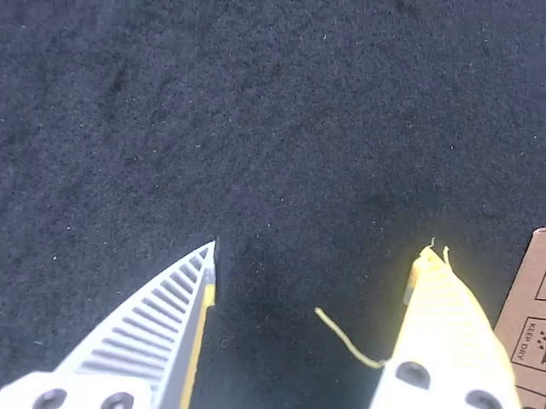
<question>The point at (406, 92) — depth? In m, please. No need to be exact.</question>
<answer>0.19 m.</answer>
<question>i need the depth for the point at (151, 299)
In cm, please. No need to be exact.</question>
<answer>11 cm.</answer>
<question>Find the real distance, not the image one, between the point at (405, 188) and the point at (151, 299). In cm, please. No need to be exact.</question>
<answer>13 cm.</answer>
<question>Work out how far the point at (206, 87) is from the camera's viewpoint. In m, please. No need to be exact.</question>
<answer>0.17 m.</answer>
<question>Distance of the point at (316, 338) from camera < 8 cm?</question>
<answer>No.</answer>
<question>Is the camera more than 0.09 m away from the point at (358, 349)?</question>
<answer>Yes.</answer>
